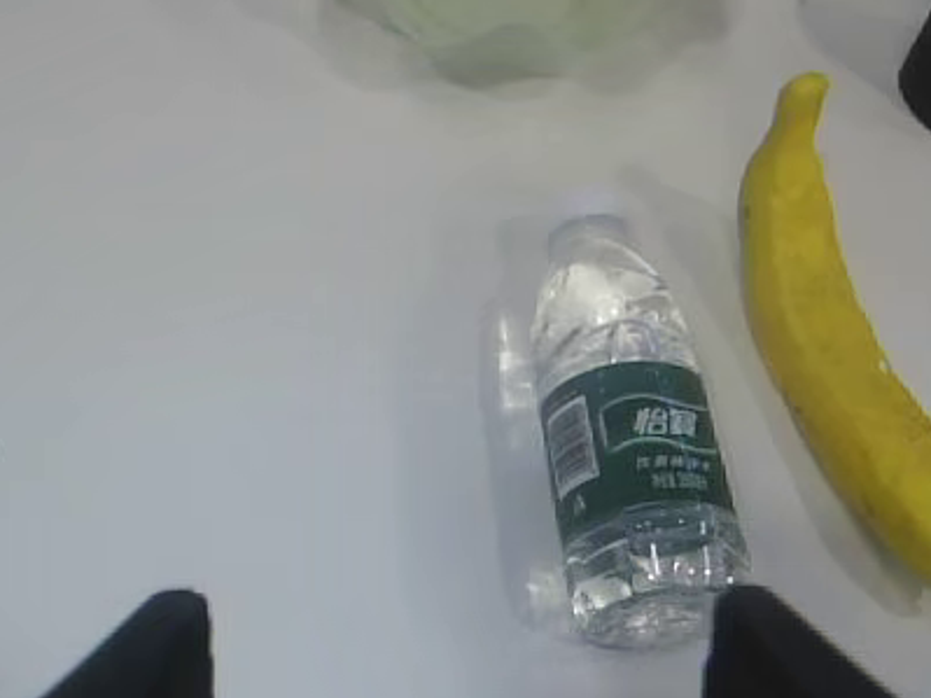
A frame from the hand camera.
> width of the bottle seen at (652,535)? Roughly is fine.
6 centimeters.
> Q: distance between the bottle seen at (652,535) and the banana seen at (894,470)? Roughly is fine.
10 centimeters.
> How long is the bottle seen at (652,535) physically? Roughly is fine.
16 centimeters.
